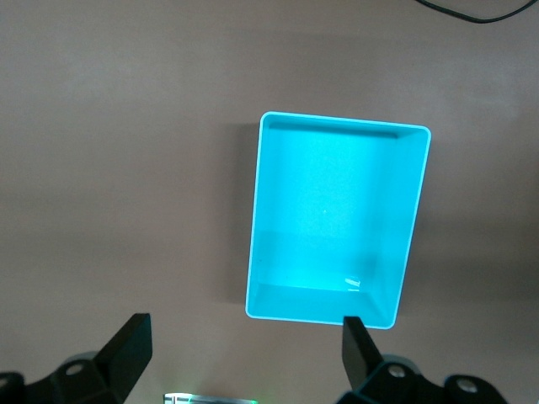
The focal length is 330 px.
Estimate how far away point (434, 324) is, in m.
0.592
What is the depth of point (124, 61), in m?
0.505
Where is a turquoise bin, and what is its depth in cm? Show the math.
Position in the image: (339, 180)
Opposite edges: (253, 214), (413, 227)
Size in the image = sqrt((413 - 253)**2 + (227 - 214)**2) = 161 px
Real size ~ 24.4 cm
Depth = focal length * real size / size in the image = 330 * 24.4 / 161 = 50.0 cm
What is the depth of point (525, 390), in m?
0.620
